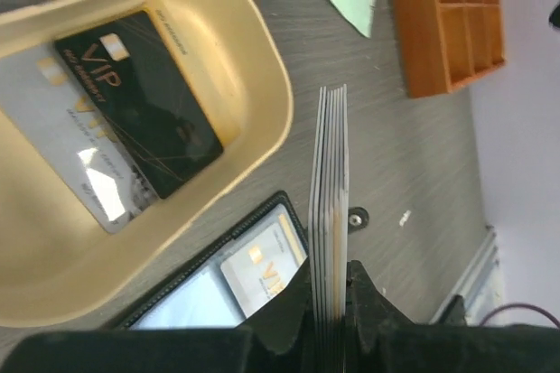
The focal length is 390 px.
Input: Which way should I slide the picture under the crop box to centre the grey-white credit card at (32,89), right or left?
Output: right
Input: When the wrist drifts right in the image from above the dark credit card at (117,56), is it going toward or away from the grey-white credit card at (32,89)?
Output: away from
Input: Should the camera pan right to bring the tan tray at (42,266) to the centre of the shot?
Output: no
